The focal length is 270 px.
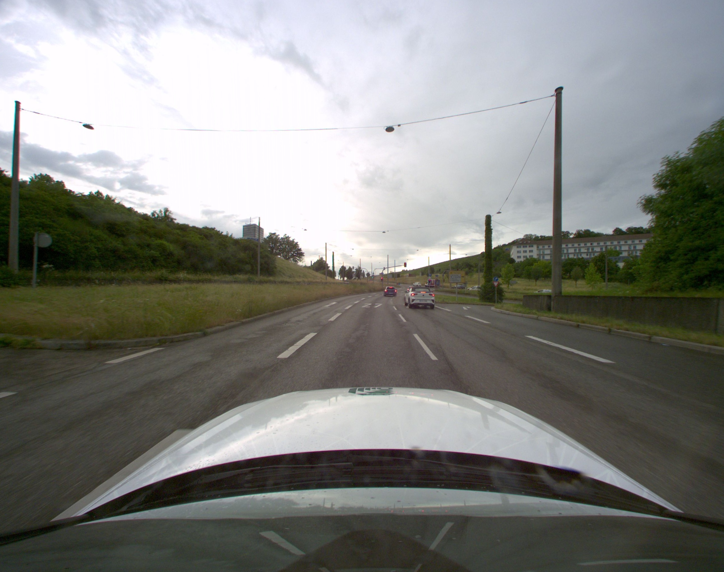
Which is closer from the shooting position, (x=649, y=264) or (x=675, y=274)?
(x=675, y=274)

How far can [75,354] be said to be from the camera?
234 inches

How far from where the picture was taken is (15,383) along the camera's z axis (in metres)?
4.33

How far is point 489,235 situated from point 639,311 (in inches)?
1141

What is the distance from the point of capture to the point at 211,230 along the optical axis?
173 feet

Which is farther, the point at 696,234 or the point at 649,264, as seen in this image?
the point at 649,264

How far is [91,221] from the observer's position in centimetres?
2513

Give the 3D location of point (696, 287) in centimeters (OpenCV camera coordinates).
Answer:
(1152, 12, 947)

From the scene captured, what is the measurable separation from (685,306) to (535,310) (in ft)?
23.7

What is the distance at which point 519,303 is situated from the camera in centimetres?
1898

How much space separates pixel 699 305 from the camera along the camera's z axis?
789cm

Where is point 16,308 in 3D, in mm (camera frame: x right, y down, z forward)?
(-9398, 629, 7252)

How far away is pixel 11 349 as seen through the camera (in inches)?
236

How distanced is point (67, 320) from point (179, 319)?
90.3 inches

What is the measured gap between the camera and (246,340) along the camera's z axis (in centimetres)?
774

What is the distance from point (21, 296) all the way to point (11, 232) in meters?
14.1

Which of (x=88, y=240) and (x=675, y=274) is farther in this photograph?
(x=88, y=240)

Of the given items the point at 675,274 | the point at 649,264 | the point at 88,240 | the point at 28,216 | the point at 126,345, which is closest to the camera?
the point at 126,345

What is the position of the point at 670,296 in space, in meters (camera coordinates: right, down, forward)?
(9.96, 0.40, 8.90)

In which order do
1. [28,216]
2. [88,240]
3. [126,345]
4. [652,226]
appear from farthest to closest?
[88,240] → [28,216] → [652,226] → [126,345]

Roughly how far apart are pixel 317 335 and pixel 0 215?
25530mm

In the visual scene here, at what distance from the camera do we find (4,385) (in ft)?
13.9

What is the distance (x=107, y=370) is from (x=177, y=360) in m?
1.04
